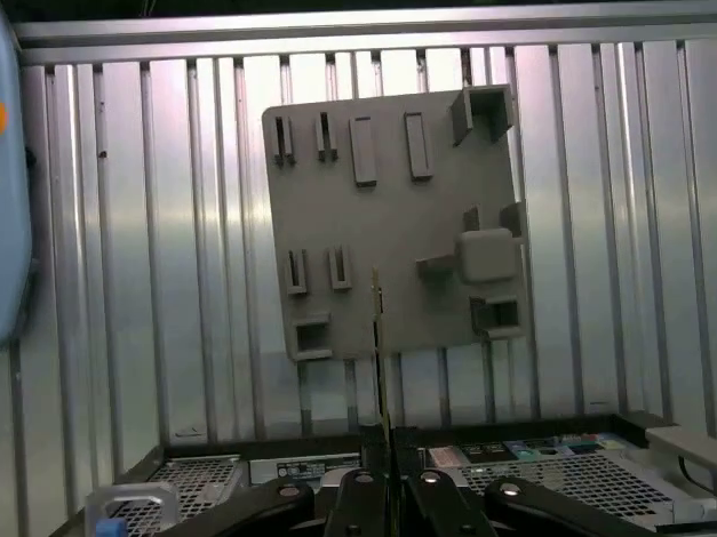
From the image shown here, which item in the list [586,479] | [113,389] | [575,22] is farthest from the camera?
[575,22]

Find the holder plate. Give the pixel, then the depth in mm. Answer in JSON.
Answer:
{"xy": [384, 222], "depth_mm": 377}

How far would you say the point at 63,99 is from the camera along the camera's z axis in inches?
14.97

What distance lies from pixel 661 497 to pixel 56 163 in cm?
50.0

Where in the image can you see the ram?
(379,337)

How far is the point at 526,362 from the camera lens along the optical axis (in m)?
0.385

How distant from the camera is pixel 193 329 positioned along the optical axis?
1.235ft

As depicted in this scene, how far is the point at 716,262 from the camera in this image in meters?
0.393

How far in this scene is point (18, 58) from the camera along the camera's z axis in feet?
1.235

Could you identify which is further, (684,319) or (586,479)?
(684,319)

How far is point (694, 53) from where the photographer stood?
40.1 cm

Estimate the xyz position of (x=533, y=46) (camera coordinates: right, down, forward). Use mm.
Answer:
(154, -196, 397)

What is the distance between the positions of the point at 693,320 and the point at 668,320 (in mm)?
23

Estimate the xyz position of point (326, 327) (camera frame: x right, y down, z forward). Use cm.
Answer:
(-2.6, 4.9, 37.3)

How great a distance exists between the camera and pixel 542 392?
38.4cm

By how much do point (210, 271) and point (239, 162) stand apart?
3.74 inches

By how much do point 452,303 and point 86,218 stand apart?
314mm

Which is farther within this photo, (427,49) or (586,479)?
(427,49)

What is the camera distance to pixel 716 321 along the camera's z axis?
15.38 inches
